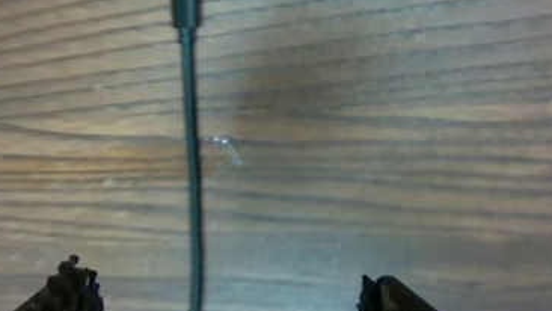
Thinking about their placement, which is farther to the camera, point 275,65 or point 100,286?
point 100,286

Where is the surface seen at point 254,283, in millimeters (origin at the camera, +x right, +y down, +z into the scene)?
(-10, 56, 220)

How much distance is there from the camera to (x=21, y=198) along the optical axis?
0.219 metres

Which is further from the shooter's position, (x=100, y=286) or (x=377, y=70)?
(x=100, y=286)

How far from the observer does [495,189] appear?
8.05 inches

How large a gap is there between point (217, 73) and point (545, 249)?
0.496 ft

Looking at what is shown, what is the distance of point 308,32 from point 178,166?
7.9 cm

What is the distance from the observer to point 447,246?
0.693 ft

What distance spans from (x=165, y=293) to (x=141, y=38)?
0.376 feet

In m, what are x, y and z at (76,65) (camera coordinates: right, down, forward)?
(-0.086, -0.039, 0.203)

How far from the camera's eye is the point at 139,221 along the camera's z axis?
0.217 metres

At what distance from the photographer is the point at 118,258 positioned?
0.222m

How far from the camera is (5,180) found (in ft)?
0.713

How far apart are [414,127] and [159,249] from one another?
12.2cm

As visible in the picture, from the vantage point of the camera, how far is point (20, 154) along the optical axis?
21.4 centimetres

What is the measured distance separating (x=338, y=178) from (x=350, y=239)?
27 millimetres

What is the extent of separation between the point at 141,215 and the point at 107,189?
1.9cm

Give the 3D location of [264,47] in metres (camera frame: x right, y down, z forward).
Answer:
(-0.005, -0.044, 0.196)

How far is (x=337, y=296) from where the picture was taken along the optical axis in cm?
21.9

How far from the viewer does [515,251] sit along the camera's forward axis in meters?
0.210

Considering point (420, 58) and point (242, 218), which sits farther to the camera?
point (242, 218)
